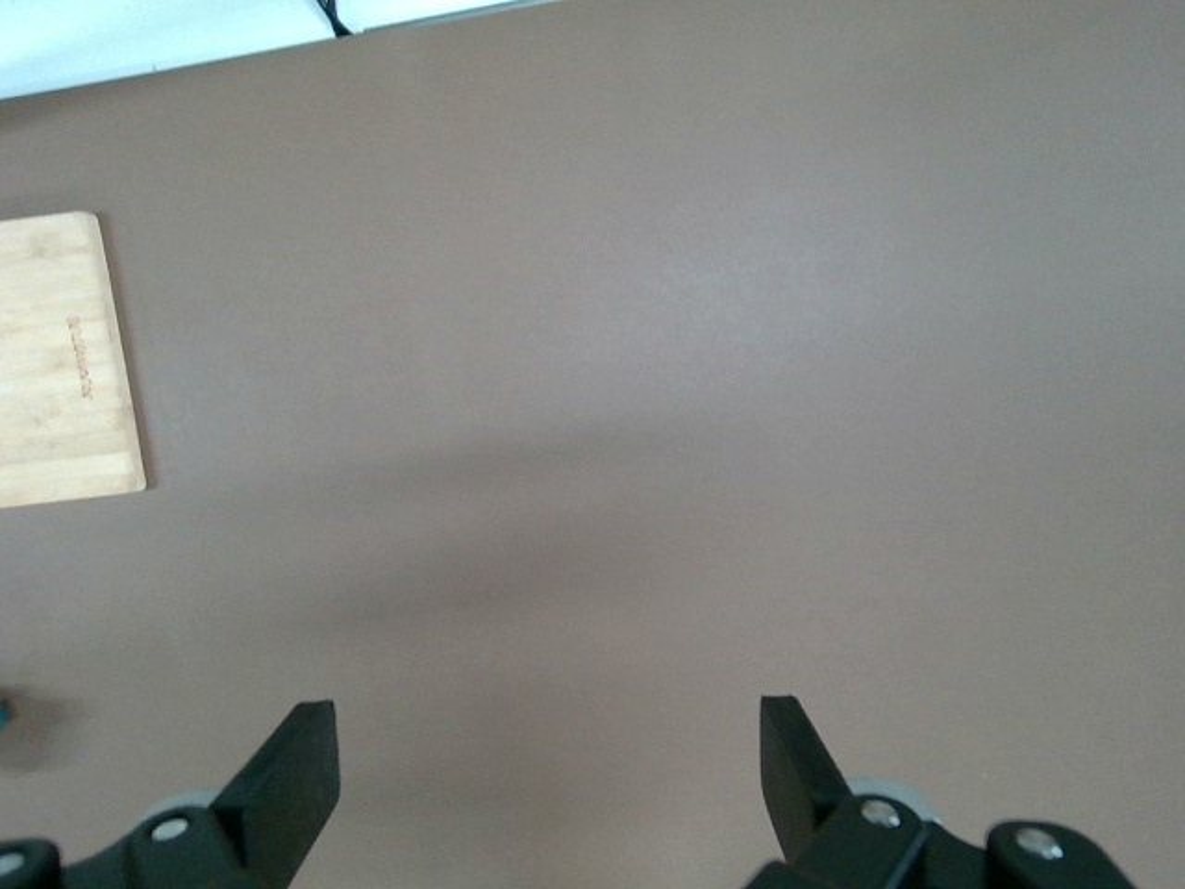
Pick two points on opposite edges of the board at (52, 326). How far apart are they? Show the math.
True size ≈ 24.0 cm
Opposite edges: (40, 218), (73, 499)
Apparent size = √((73 − 40)² + (499 − 218)²) = 283 px
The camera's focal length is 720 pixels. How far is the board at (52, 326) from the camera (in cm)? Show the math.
Depth = focal length × true size / apparent size = 720 × 24.0 / 283 = 61.1 cm
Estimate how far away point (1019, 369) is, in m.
0.589
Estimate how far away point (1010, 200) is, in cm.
57.4
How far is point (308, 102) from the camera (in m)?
0.591
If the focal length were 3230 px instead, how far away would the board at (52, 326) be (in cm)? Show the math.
Depth = focal length × true size / apparent size = 3230 × 24.0 / 283 = 273.9 cm
